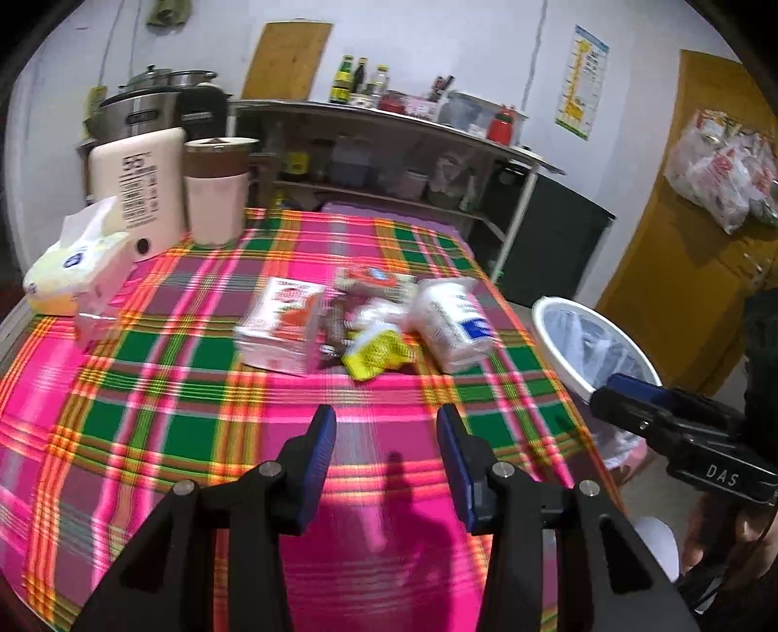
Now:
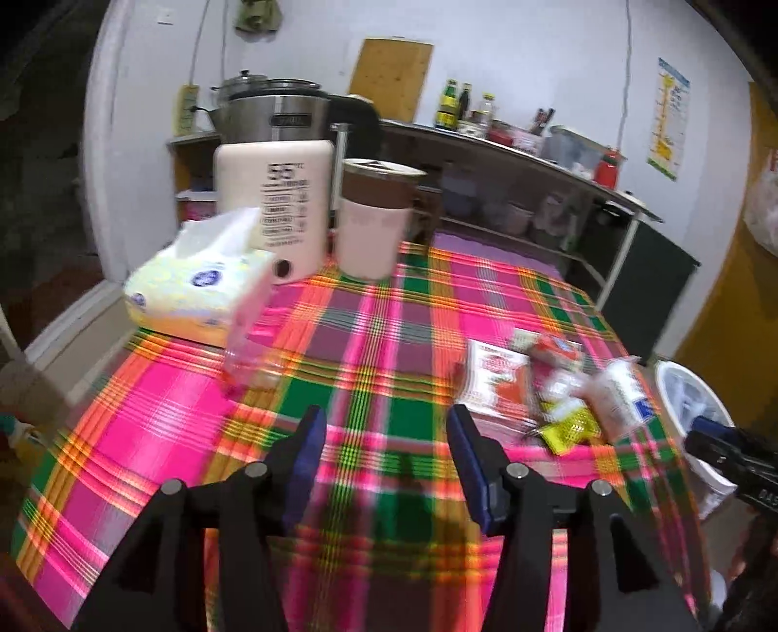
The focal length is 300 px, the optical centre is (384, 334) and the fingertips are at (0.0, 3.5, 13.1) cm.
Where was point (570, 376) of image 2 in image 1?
[389, 305]
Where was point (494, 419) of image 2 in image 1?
[270, 342]
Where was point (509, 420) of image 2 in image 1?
[286, 341]
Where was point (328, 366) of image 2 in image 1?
[159, 318]
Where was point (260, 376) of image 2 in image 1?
[109, 333]
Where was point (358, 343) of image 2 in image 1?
[188, 297]
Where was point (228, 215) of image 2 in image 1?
[93, 206]
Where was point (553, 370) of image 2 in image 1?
[368, 299]
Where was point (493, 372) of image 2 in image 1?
[284, 302]
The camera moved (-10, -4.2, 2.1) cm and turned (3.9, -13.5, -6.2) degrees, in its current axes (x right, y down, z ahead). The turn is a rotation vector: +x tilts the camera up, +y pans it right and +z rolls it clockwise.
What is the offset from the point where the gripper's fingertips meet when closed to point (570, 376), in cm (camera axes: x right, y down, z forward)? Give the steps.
Same point in image 1: (389, 305)
Lens distortion: too large to triangulate
Depth: about 22.6 cm
Right of the camera: about 16.4 cm
Down from the camera: about 3.7 cm
Offset = (right, down, depth) - fingertips = (16.4, 3.7, 22.6) - (0.0, 3.5, 13.1) = (16.4, 0.2, 9.5) cm
Would closing now pinch that exact spot? no
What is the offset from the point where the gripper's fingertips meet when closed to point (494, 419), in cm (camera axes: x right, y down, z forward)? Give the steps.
Same point in image 1: (270, 342)
Lens distortion: too large to triangulate
Depth: about 17.8 cm
Right of the camera: about 7.0 cm
Down from the camera: about 5.5 cm
Offset = (right, down, depth) - fingertips = (7.0, 5.5, 17.8) - (0.0, 3.5, 13.1) = (7.0, 2.0, 4.7) cm
Would closing now pinch that exact spot? no
